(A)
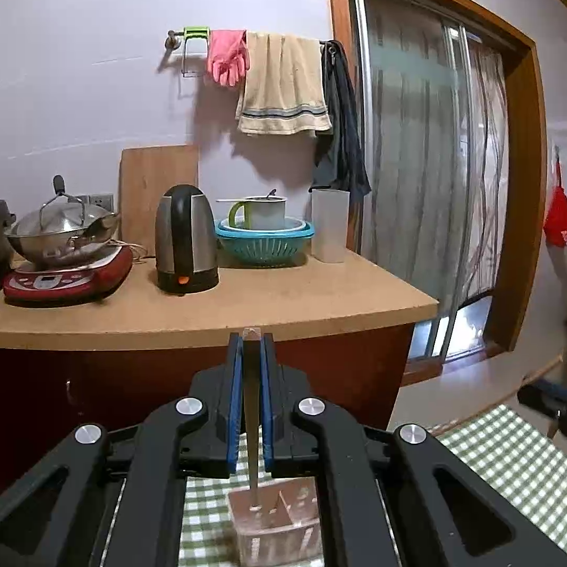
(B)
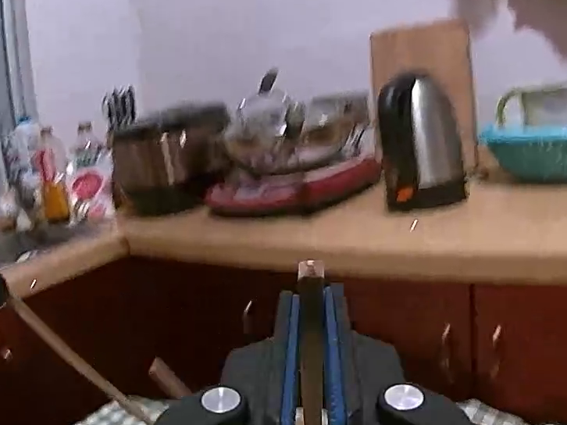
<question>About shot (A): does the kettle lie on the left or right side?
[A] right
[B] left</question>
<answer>B</answer>
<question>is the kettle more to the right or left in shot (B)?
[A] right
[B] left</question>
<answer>A</answer>
